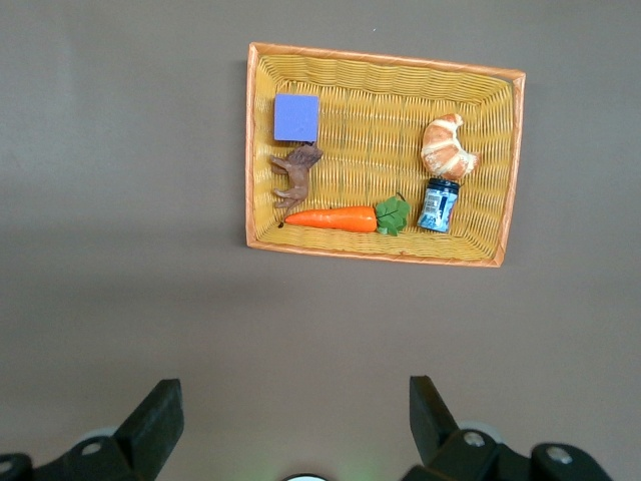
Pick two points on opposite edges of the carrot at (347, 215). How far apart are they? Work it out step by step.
Actual size ~ 18.1 cm
Edge pixels: (288, 215), (406, 215)
Size in the image = 406 - 288 = 118 px
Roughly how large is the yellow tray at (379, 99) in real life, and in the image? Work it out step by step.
Actual size ~ 39.6 cm
Edge pixels: (246, 145), (517, 168)
Size in the image = sqrt((517 - 246)**2 + (168 - 145)**2) = 272 px
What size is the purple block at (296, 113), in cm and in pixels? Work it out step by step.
Actual size ~ 6.2 cm
Edge pixels: (295, 141), (297, 95)
Size in the image = sqrt((297 - 295)**2 + (141 - 95)**2) = 46 px
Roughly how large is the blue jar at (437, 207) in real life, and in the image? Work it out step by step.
Actual size ~ 7.8 cm
Edge pixels: (432, 230), (445, 180)
Size in the image = sqrt((445 - 432)**2 + (230 - 180)**2) = 52 px
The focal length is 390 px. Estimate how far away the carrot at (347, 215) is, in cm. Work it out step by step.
Distance from the camera = focal length * actual size / size in the image = 390 * 18.1 / 118 = 59.8 cm
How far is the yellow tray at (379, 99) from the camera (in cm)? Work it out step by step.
Distance from the camera = focal length * actual size / size in the image = 390 * 39.6 / 272 = 56.8 cm
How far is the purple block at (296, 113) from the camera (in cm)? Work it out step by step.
Distance from the camera = focal length * actual size / size in the image = 390 * 6.2 / 46 = 52.6 cm
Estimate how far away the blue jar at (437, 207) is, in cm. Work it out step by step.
Distance from the camera = focal length * actual size / size in the image = 390 * 7.8 / 52 = 58.5 cm
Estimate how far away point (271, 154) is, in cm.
59.1
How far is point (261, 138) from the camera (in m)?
0.565
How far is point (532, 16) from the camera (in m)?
0.591
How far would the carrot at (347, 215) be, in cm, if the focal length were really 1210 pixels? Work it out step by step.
Distance from the camera = focal length * actual size / size in the image = 1210 * 18.1 / 118 = 185.6 cm
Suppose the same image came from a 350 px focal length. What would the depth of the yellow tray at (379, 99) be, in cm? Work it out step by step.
Distance from the camera = focal length * actual size / size in the image = 350 * 39.6 / 272 = 51.0 cm
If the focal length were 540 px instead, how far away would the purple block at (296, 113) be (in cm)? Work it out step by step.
Distance from the camera = focal length * actual size / size in the image = 540 * 6.2 / 46 = 72.8 cm
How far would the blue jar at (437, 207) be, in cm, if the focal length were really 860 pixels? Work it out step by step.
Distance from the camera = focal length * actual size / size in the image = 860 * 7.8 / 52 = 129.0 cm
